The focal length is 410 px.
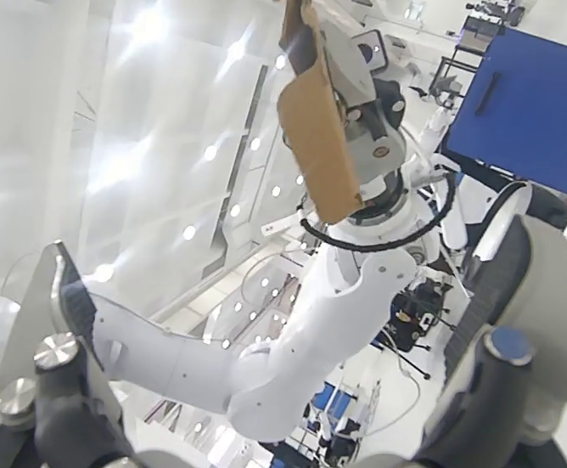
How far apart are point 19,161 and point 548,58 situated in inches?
168.01

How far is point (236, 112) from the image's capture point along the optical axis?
610.4 centimetres

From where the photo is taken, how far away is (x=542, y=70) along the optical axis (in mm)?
1222

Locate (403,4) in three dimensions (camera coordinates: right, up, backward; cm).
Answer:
(205.6, 383.0, -661.8)

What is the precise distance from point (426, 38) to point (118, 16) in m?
4.93

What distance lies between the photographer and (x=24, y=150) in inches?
149.37

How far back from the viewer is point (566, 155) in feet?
4.09

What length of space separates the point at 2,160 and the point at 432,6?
6.57 m

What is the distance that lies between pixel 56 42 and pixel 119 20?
77.6 cm

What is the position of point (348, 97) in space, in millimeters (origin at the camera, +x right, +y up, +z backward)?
(49, 99, -288)

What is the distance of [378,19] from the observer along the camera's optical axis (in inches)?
272.86

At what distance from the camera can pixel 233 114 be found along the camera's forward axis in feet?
19.98

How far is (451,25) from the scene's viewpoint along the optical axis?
638.4 centimetres

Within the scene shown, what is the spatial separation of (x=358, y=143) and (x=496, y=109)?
4.002 feet

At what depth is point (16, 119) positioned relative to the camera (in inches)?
142.35

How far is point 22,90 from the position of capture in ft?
11.66

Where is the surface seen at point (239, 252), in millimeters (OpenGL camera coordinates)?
(-746, -315, -7801)

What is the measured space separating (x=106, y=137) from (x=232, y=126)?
2.12 m
